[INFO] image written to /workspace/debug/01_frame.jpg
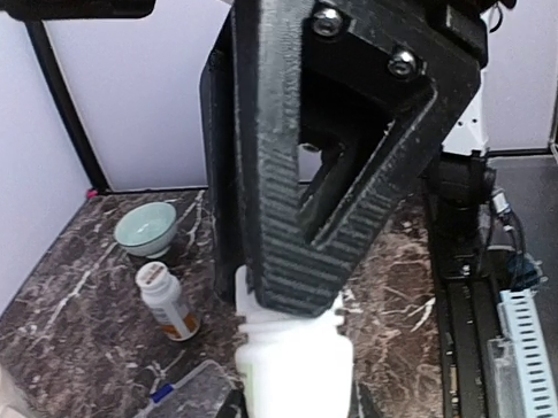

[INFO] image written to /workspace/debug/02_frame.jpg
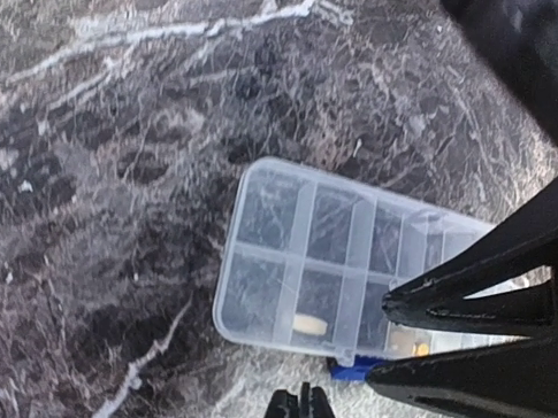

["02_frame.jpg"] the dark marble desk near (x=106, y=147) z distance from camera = 0.143 m
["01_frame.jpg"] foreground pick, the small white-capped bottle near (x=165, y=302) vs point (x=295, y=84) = point (x=295, y=84)
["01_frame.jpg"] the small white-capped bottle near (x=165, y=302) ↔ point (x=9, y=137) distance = 0.511 m
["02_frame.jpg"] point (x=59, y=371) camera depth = 0.121 m
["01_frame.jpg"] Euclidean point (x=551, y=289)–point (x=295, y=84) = 0.508 m
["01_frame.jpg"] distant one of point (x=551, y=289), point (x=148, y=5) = point (x=551, y=289)
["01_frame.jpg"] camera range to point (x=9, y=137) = 0.645 m
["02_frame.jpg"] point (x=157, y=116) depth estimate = 0.152 m
